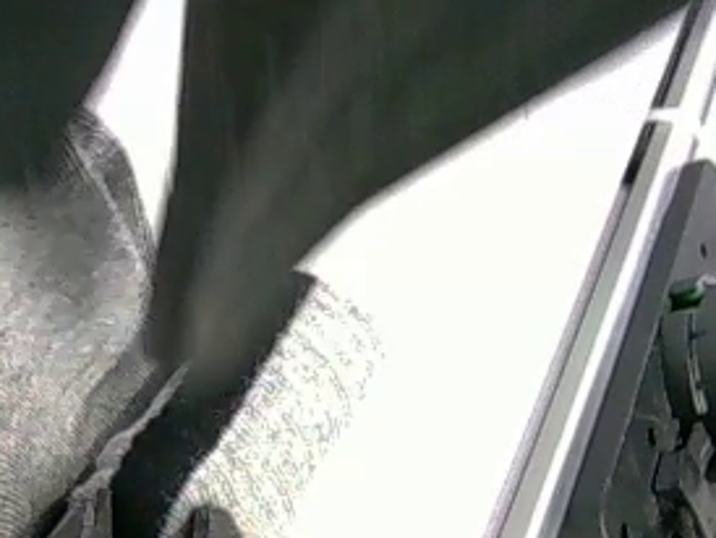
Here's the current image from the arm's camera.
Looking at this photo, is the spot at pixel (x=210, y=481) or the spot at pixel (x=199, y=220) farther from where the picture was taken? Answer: the spot at pixel (x=210, y=481)
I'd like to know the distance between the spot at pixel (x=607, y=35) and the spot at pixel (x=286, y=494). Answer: 3 inches
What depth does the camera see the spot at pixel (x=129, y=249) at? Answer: 7 inches
